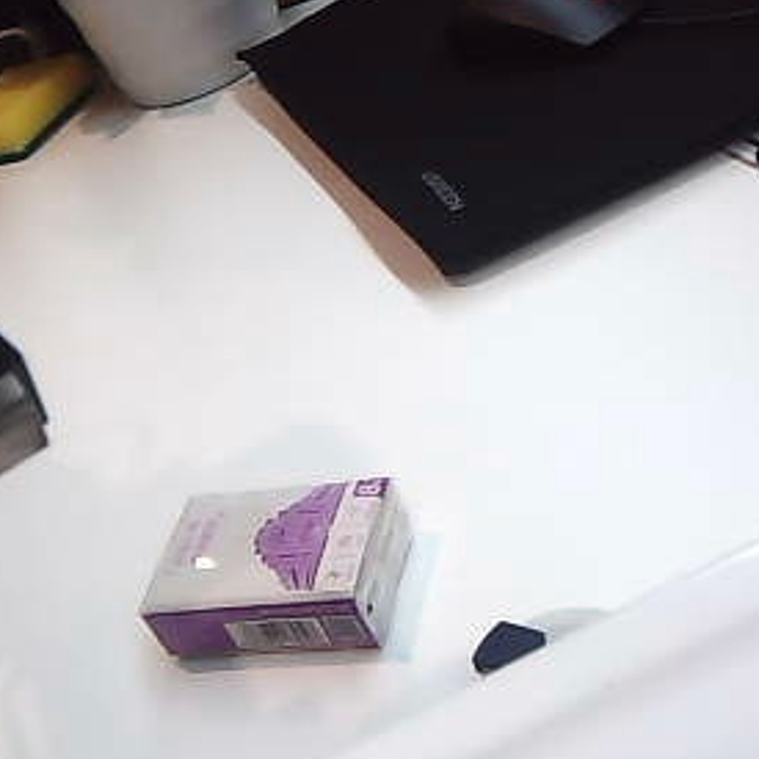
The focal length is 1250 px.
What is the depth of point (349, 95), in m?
0.688
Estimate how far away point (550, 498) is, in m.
0.413
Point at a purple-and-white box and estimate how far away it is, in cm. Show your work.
Location: (293, 567)
Edges: (156, 573), (404, 561)
Apparent size = √((404 − 156)² + (573 − 561)²) = 248 px
Actual size ≈ 8.0 cm
Depth = focal length × actual size ÷ apparent size = 1250 × 8.0 ÷ 248 = 40.3 cm
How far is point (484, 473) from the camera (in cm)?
43.5
